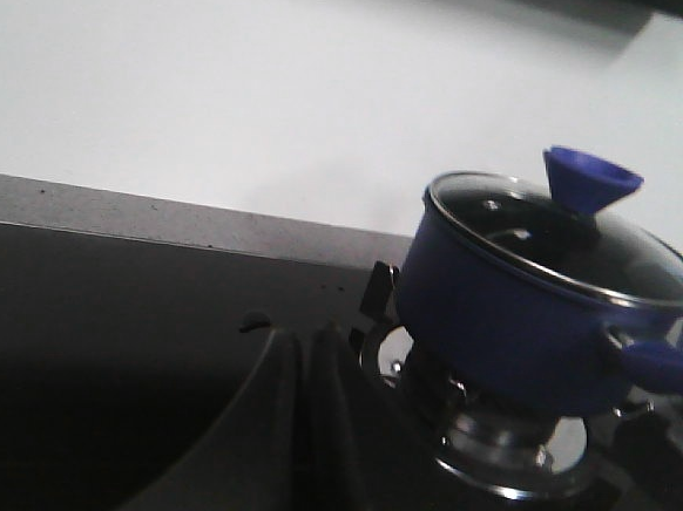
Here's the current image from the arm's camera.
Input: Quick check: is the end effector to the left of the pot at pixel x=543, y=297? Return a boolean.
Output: True
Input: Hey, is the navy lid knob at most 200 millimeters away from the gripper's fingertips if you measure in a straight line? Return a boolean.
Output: False
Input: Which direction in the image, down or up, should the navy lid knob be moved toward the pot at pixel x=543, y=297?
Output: Down
